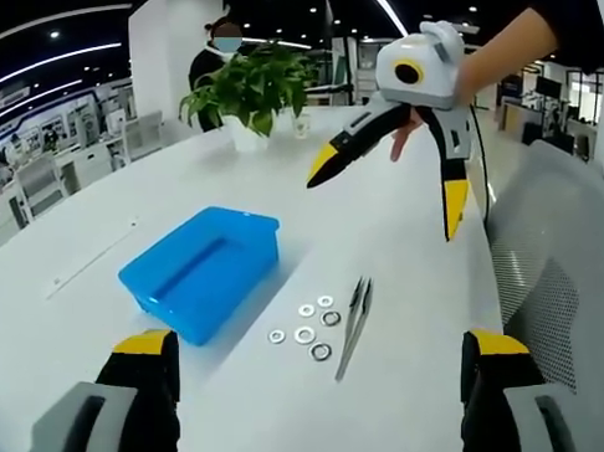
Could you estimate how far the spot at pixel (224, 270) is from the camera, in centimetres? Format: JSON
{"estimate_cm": 31.1}
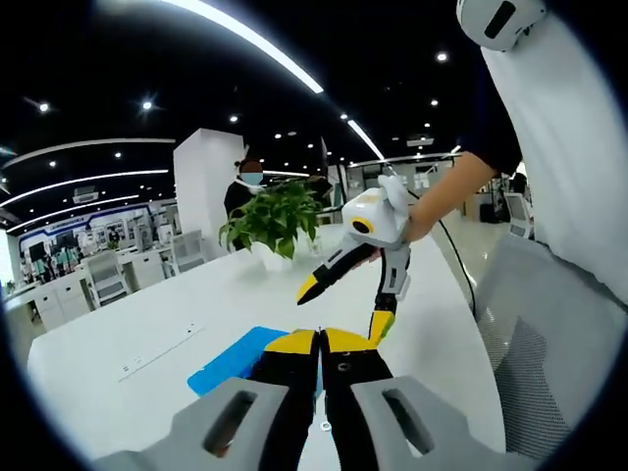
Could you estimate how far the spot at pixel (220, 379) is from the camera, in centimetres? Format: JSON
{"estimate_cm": 22.5}
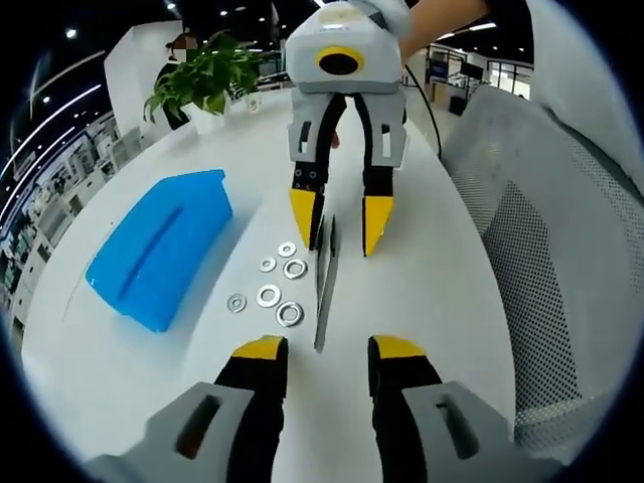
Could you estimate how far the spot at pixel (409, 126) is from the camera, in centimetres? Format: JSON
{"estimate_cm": 42.0}
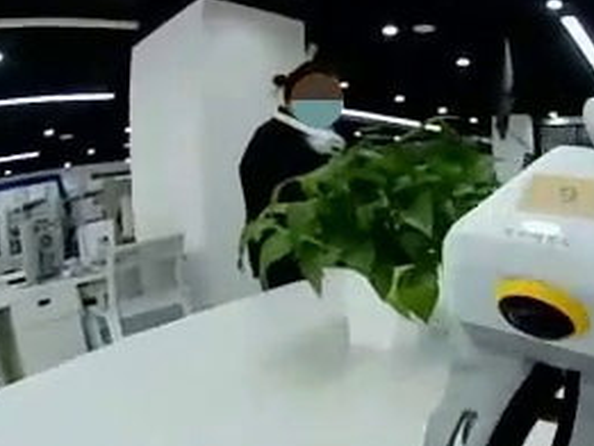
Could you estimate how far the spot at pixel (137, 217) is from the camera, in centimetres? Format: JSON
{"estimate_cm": 381.3}
